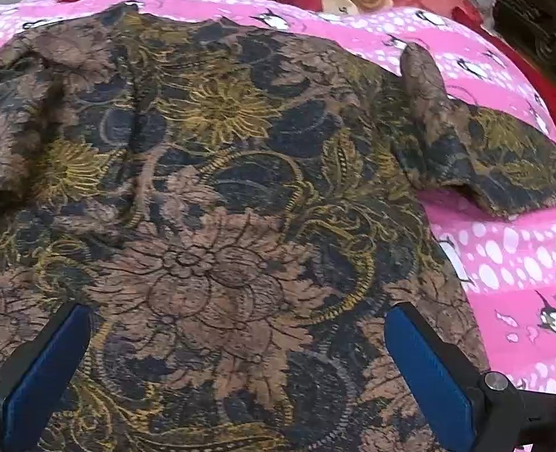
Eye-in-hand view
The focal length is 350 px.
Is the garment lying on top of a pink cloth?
Yes, it is
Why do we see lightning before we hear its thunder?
Light travels much faster than sound, so the flash reaches us first.
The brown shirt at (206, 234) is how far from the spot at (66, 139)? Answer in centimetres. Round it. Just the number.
16
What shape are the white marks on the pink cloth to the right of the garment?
Rounded ovals
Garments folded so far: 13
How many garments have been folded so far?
So far, 13 garments have been folded.
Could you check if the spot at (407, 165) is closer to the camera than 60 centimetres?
Yep.
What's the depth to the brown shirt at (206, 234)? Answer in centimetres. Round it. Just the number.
23
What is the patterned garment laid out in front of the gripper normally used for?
Wearing as clothing
